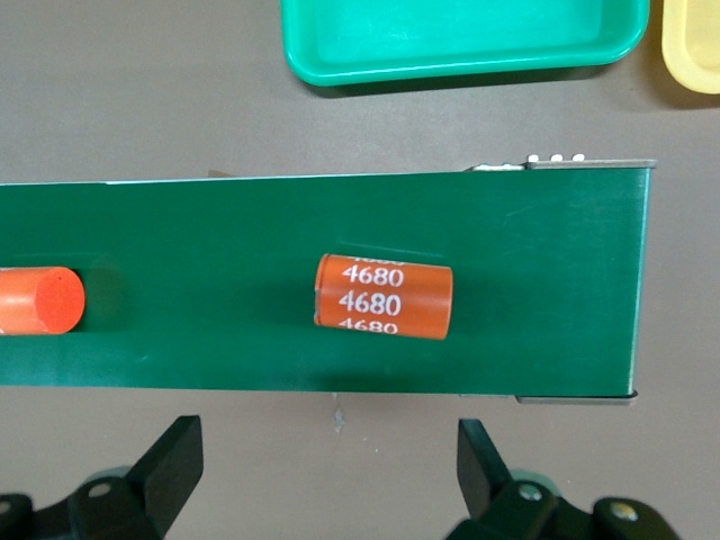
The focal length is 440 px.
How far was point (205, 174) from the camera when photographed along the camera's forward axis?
36.2cm

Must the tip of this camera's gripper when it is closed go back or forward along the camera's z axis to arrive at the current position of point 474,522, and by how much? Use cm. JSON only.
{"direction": "back", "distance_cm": 7.6}

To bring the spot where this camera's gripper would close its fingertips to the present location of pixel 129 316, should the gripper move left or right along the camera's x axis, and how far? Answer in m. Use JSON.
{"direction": "left", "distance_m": 0.155}

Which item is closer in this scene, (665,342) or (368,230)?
(368,230)

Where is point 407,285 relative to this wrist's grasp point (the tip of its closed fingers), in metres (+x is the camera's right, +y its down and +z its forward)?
(0.037, -0.052, 0.093)

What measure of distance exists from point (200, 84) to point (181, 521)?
400 millimetres

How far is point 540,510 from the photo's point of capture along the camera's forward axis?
9.8 centimetres

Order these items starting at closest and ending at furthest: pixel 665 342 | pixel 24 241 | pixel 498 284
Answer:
pixel 498 284
pixel 24 241
pixel 665 342

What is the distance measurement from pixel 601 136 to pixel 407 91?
152 millimetres

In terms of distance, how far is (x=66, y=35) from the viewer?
35.4 centimetres

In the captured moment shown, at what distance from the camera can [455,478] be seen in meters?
0.384

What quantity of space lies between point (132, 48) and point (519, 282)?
1.156 ft

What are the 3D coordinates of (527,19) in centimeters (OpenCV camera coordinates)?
(12.2, -18.7, 32.0)

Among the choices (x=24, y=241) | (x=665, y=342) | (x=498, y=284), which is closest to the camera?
(x=498, y=284)

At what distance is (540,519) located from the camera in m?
0.095

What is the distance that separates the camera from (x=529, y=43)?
32.2 centimetres

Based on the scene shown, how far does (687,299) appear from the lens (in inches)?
13.49

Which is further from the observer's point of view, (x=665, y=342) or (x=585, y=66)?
(x=665, y=342)

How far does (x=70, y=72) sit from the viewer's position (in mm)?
359

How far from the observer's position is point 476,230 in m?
0.279

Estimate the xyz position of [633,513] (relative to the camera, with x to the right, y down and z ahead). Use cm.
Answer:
(5.9, 5.2, 9.3)

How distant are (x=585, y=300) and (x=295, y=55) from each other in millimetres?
265

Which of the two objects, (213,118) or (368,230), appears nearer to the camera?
(368,230)

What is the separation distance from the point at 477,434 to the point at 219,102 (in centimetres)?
32.5

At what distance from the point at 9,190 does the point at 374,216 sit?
0.842 ft

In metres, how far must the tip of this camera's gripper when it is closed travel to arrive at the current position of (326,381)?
0.140

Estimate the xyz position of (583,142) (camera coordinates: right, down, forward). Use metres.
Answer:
(0.169, -0.099, 0.331)
